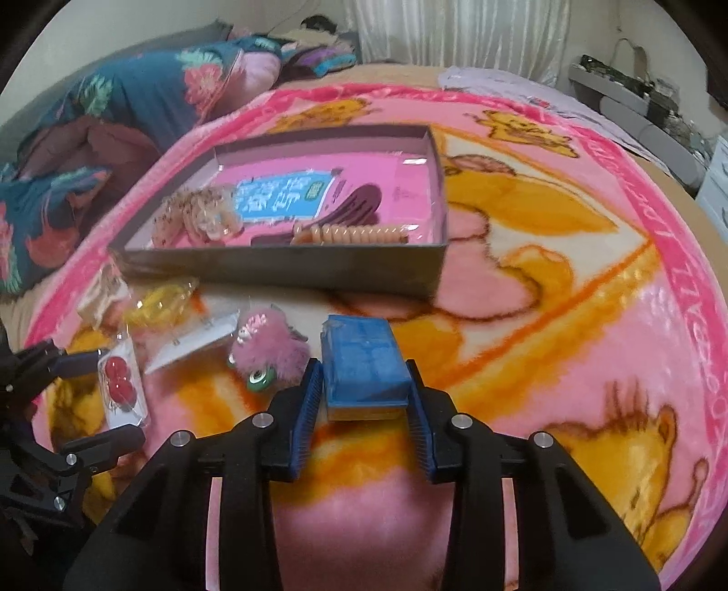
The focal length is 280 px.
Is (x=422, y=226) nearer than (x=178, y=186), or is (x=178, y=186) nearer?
(x=422, y=226)

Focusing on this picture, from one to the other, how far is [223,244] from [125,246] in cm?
12.8

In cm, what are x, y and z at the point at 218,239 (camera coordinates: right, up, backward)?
(-12.1, 5.0, -21.1)

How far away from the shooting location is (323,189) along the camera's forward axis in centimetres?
24.9

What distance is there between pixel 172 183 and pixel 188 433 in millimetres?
327

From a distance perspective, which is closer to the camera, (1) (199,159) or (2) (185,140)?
(1) (199,159)

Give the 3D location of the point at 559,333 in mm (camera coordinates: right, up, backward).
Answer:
(122, -22, -140)

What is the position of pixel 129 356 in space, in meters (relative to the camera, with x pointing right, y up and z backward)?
(-0.160, -0.040, -0.140)

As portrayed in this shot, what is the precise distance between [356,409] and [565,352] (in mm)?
127

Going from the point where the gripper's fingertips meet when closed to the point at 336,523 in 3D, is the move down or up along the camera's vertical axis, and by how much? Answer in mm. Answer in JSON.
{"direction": "down", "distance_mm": 60}

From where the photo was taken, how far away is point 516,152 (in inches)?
11.93

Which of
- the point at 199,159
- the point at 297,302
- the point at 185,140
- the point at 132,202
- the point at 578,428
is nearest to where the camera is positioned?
the point at 578,428

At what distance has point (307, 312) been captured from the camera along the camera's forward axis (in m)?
0.167

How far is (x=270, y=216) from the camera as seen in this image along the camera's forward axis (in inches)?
9.20

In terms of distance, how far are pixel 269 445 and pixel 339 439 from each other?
2.12 inches

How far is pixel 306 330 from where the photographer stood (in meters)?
0.159

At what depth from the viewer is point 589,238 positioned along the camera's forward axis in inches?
7.45

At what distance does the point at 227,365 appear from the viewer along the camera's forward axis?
143 millimetres

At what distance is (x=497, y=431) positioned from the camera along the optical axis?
0.363ft

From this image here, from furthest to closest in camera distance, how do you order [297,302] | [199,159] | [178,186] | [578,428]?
[199,159], [178,186], [297,302], [578,428]

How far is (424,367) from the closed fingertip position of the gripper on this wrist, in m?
0.033

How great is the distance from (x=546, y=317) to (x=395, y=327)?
0.322 feet

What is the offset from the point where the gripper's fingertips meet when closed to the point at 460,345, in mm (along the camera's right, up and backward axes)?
(54, 10, -16)

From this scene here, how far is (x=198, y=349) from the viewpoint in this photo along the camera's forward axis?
12.3cm

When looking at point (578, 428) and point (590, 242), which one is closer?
point (578, 428)

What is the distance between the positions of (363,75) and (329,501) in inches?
50.29

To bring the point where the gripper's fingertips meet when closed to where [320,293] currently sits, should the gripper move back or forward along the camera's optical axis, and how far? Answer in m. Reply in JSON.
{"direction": "forward", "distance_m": 0.046}
